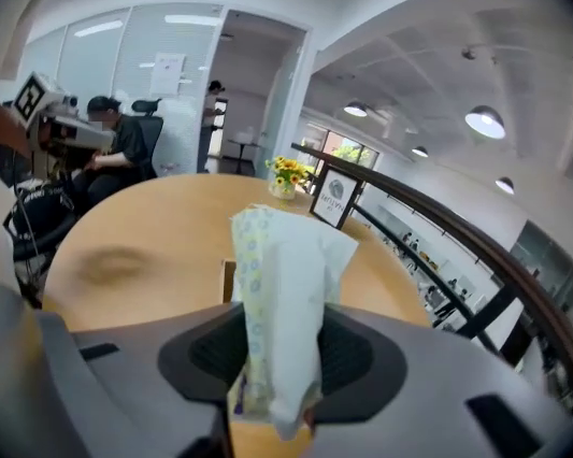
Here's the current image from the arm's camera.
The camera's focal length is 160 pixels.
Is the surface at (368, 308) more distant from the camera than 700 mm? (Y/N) N
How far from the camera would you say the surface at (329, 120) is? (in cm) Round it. 370 cm
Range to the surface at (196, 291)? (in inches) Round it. 9 in
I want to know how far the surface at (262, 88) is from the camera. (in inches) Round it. 123 in
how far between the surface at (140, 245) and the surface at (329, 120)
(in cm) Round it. 471 cm
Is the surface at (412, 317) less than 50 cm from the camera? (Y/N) Y
